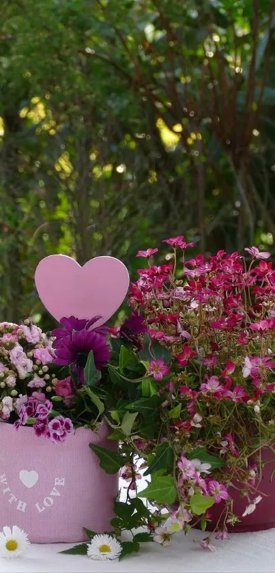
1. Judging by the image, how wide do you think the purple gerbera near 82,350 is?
4.6cm
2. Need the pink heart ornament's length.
8.3cm
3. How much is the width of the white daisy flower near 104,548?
2.8cm
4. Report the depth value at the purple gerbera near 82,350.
86.8cm
